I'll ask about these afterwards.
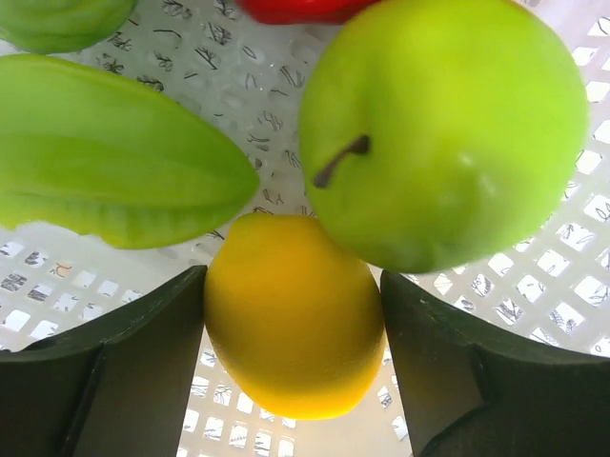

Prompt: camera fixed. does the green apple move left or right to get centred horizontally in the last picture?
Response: Left.

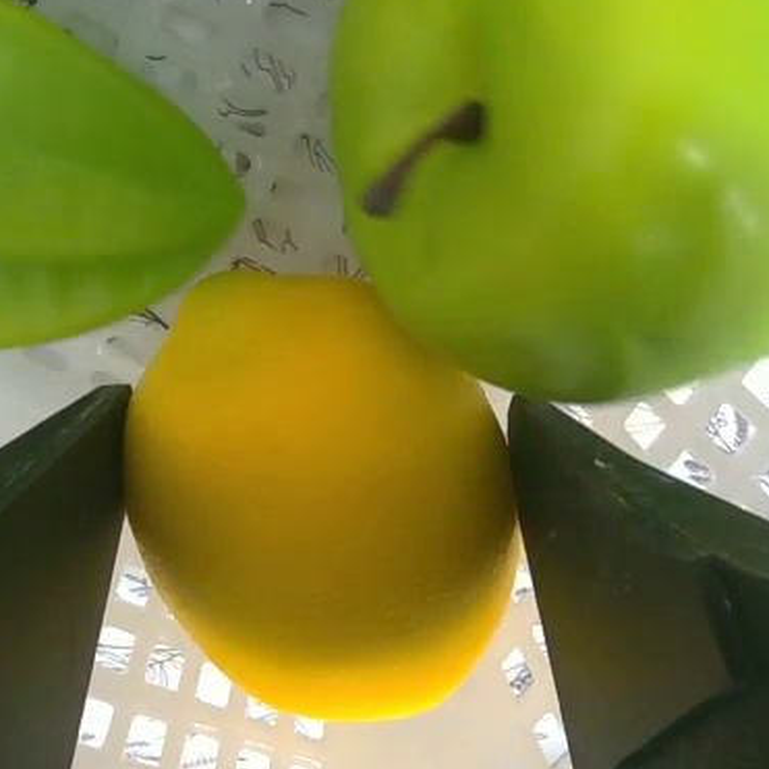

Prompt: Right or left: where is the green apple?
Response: Right.

